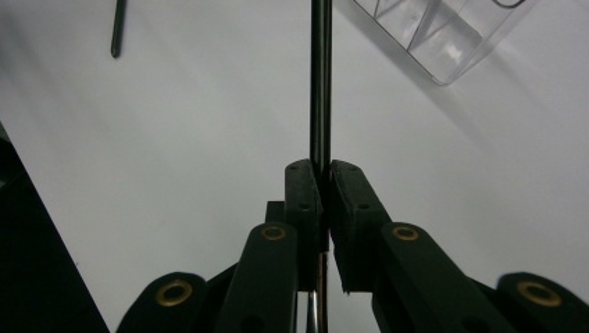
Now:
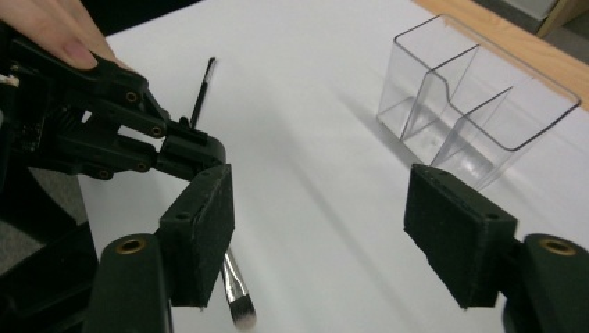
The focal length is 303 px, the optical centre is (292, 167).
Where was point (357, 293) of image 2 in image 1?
hidden
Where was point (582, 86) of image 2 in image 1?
out of view
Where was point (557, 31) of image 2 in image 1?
out of view
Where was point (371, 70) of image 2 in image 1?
out of view
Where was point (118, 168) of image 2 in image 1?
moved
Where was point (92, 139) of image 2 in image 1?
moved
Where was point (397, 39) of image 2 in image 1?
out of view
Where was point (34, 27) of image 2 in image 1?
out of view
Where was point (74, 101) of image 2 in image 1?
moved
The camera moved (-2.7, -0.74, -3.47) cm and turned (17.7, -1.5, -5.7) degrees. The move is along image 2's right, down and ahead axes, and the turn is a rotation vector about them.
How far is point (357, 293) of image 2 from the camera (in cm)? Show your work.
In image 1: hidden, so can't triangulate
Depth by eye ≈ 24.6 cm
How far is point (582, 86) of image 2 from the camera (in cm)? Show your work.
In image 1: out of view, so can't triangulate
Depth by eye ≈ 35.7 cm
